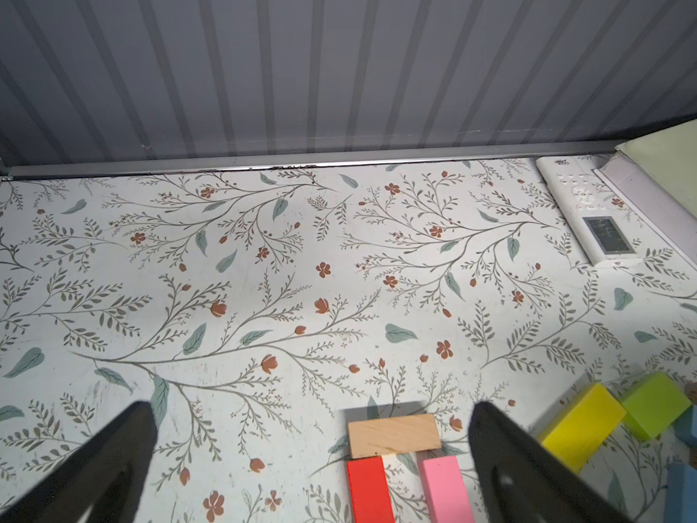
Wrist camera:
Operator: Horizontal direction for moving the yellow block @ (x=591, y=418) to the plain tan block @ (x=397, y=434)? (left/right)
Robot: left
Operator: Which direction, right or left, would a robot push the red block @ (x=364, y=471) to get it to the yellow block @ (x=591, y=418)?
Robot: right
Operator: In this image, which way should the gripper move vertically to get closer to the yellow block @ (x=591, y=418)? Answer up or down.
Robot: down
